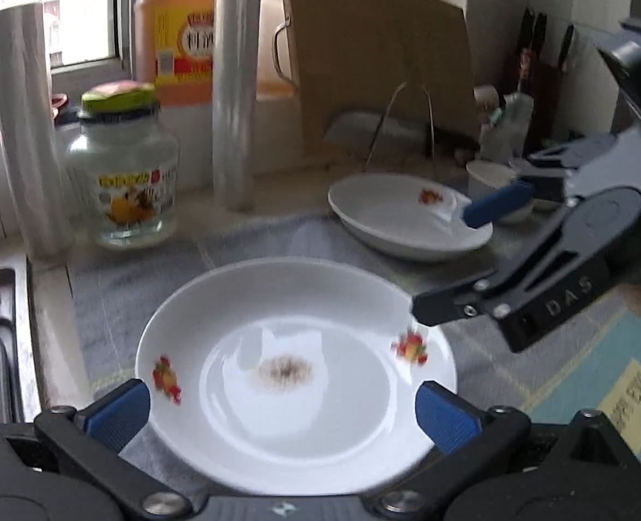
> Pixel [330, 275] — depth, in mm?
299 millimeters or so.
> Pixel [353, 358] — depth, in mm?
271 millimeters or so.
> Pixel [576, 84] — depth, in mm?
717 millimeters or so.
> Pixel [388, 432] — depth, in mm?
217 millimeters or so.
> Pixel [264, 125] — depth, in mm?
527 millimeters or so.
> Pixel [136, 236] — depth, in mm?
375 millimeters or so.
